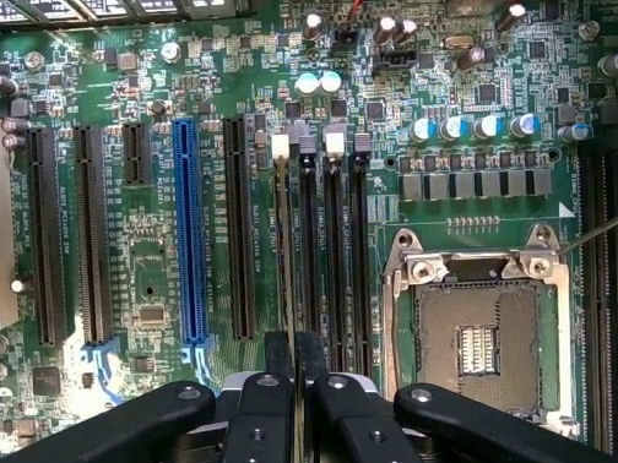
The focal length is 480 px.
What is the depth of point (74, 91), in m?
0.205
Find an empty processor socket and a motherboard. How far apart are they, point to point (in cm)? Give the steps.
Empty processor socket: at (476, 342), depth ≈ 19.9 cm
Motherboard: at (146, 97), depth ≈ 20.4 cm
Difference in the image plane ≈ 17.2 cm
Depth difference = 20.4 - 19.9 = 0.5 cm
Straight-line distance = sqrt(difference in the image plane^2 + depth difference^2) = sqrt(17.2^2 + 0.5^2) = 17.2 cm
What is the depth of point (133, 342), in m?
0.207
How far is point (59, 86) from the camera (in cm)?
20.5
